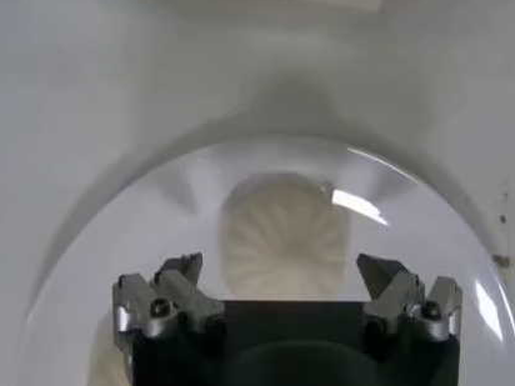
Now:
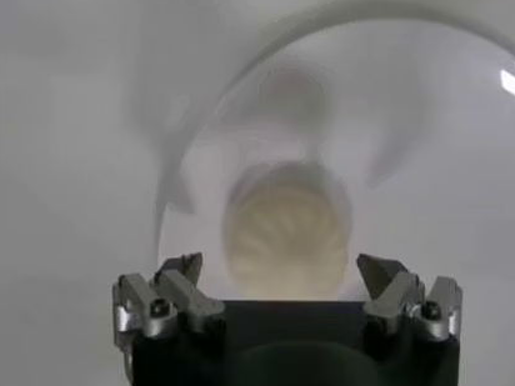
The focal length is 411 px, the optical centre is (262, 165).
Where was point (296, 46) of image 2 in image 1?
[164, 169]
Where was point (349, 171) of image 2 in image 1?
[233, 292]
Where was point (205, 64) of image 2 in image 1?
[78, 182]
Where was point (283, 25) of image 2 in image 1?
[162, 138]
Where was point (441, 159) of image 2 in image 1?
[336, 274]
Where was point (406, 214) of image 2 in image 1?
hidden
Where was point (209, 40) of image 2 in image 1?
[82, 157]
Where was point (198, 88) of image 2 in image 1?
[70, 208]
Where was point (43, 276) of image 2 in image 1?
out of view
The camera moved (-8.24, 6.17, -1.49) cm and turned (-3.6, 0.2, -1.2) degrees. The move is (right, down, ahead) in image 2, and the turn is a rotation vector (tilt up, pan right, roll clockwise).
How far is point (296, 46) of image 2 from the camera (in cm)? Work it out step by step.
Match in image 1: (164, 169)
Lens distortion: small
Corrected for the turn = (164, 169) rotated by (3.6, -0.2, 1.2) degrees = (163, 141)
Shift in x = 163 - 296 = -133 px
Pixels from centre = 163 - 262 = -99 px
Depth = (focal length * move right - pixels from centre * move ahead) / shift = (411 * (-8.24) - (-99) * (-1.49)) / (-133) = (-3386.64 - 147.51) / (-133) = -3534.15 / (-133) = 26.6 cm
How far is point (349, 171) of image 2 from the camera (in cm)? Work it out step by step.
Match in image 1: (233, 292)
Lens distortion: small
Corrected for the turn = (233, 292) rotated by (3.6, -0.2, 1.2) degrees = (230, 264)
Shift in x = 230 - 349 = -119 px
Pixels from centre = 230 - 262 = -32 px
Depth = (focal length * move right - pixels from centre * move ahead) / shift = (411 * (-8.24) - (-32) * (-1.49)) / (-119) = (-3386.64 - 47.68) / (-119) = -3434.32 / (-119) = 28.9 cm
